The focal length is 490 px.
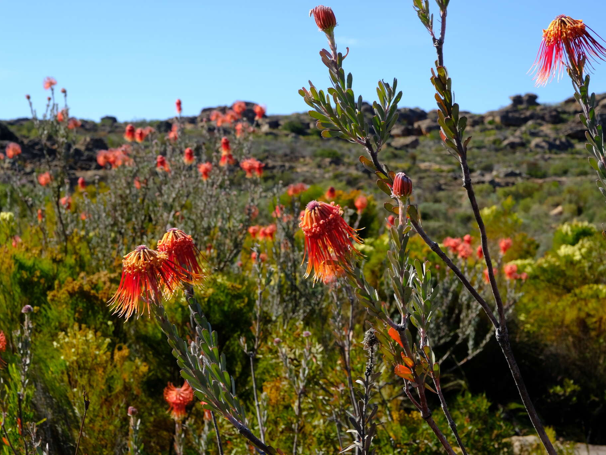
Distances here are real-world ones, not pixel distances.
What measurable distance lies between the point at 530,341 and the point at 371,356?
4.95m

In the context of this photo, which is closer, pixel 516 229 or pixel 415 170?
pixel 516 229

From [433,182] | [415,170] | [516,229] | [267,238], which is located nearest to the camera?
[267,238]

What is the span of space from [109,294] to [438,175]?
28.5m

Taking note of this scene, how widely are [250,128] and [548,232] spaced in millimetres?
11255

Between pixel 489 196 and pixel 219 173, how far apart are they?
61.9 feet

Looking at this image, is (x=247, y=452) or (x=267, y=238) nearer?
(x=247, y=452)

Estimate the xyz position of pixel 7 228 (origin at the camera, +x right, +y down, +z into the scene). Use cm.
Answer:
(-333, 1, 547)

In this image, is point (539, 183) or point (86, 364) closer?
point (86, 364)

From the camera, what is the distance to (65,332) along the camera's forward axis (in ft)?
10.6

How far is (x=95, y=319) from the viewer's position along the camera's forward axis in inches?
138

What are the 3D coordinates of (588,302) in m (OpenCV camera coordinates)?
(3.07, 0.81, 5.40)

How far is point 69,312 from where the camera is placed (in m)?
3.41

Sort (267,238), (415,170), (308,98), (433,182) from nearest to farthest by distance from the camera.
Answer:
(308,98) < (267,238) < (433,182) < (415,170)

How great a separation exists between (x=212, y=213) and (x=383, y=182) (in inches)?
177

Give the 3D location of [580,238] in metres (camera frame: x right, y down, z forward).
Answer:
(4.38, 0.17, 7.92)

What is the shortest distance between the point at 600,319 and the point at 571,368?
0.59 metres

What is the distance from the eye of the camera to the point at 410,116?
185 ft

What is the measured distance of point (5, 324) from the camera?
3.50m

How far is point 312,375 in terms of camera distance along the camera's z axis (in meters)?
2.97

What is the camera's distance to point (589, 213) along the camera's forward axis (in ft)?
53.5

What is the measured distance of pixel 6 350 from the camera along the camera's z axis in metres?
3.17

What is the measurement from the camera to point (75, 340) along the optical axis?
2.88m
